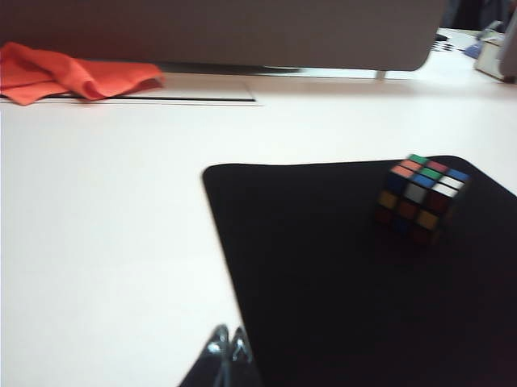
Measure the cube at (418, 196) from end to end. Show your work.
Physical size: about 7.8 cm
Opposite edges: (399, 233), (437, 162)
Size in the image = sqrt((437 - 399)^2 + (233 - 162)^2) = 81 px
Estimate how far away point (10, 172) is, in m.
0.367
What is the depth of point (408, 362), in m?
0.242
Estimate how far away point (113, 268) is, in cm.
28.2
